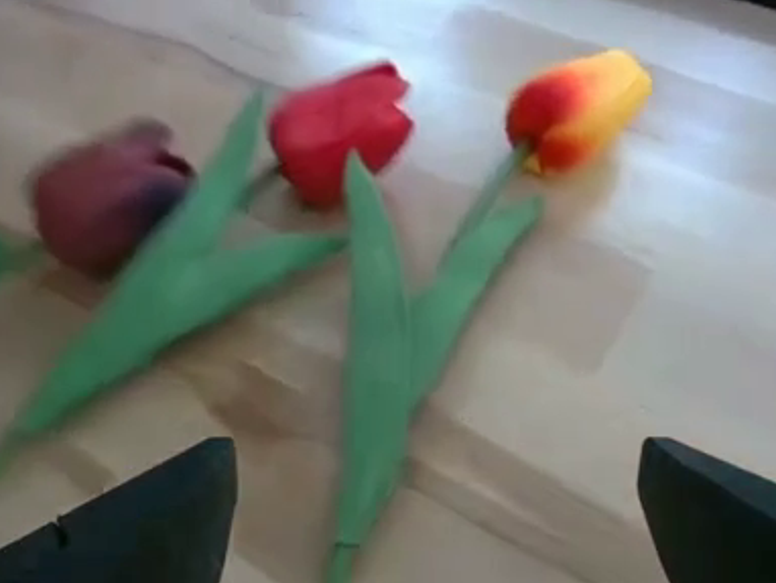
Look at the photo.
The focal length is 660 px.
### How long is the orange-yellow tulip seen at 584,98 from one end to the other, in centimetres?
4.8

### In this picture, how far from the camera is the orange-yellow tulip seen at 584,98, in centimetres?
20.2

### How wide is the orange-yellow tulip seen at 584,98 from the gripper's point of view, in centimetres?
2.9

